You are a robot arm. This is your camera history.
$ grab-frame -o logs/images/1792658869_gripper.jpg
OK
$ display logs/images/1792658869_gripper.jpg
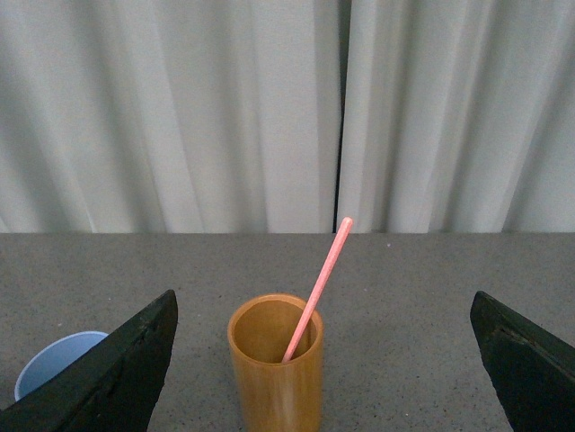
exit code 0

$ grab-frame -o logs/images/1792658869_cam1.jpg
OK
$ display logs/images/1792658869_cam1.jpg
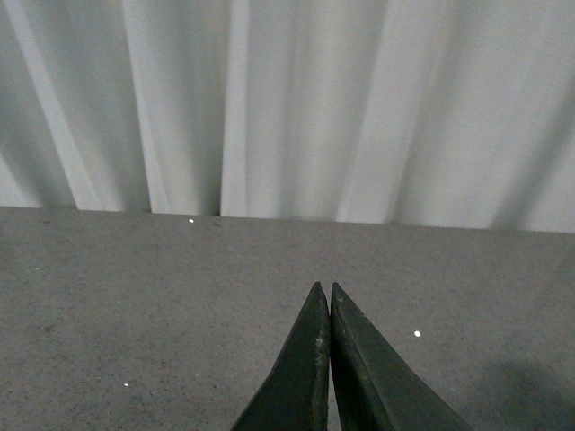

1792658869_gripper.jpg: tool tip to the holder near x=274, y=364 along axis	10.6 centimeters.
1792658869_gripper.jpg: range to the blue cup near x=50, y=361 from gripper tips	33.3 centimeters.
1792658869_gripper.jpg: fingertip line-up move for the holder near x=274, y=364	1.9 centimeters to the left and 16.3 centimeters down.
